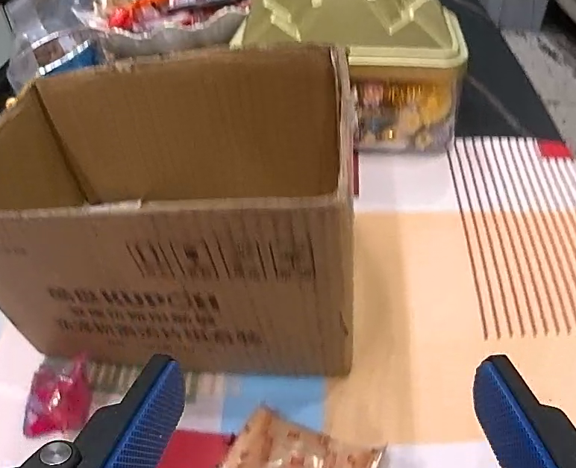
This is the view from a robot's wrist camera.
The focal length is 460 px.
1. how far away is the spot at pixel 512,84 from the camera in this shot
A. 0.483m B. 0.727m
A.
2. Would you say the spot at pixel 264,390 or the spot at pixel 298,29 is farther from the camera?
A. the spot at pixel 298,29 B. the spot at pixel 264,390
A.
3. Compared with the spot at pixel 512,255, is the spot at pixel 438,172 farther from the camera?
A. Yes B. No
A.
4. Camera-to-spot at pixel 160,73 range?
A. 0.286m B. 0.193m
A.
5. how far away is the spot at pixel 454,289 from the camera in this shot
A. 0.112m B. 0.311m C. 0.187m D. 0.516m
B.
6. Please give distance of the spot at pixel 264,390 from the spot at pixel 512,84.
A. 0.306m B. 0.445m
B.
